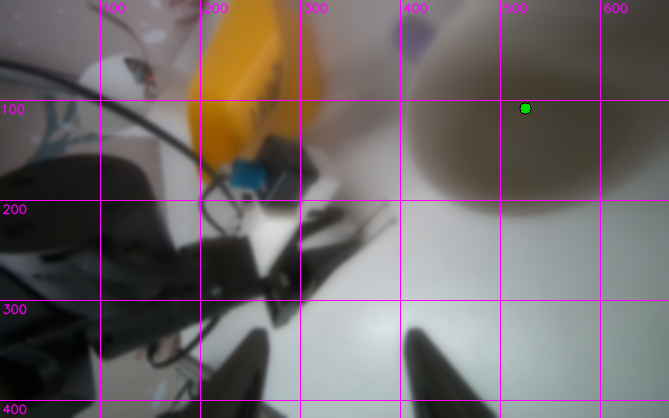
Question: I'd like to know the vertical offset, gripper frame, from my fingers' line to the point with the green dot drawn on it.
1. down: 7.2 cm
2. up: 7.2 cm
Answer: 2

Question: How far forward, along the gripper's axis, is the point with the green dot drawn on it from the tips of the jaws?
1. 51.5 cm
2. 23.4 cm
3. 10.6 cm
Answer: 3

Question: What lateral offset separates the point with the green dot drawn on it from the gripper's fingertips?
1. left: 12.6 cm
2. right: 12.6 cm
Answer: 2

